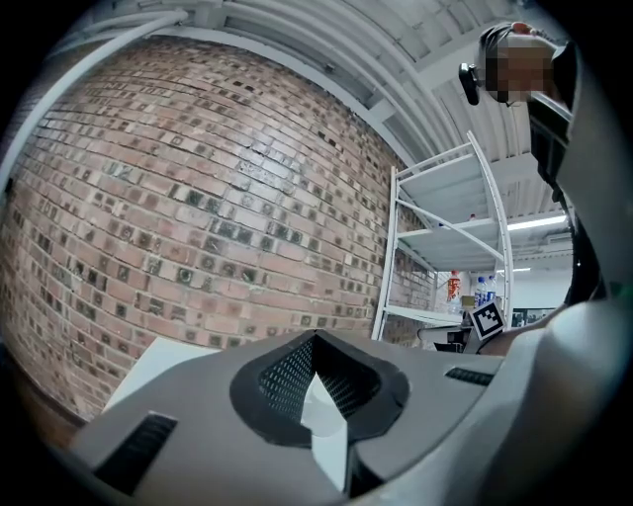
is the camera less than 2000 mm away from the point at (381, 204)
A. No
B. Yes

B. Yes

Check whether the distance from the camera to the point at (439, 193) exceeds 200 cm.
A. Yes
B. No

B. No

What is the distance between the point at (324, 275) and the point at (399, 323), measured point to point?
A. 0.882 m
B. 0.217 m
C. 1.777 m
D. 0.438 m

A. 0.882 m

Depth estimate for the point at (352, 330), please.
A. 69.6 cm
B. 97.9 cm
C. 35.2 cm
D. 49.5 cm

A. 69.6 cm

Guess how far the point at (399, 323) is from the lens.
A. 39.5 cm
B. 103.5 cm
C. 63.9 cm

B. 103.5 cm

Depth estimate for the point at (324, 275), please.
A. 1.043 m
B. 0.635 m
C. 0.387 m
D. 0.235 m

B. 0.635 m

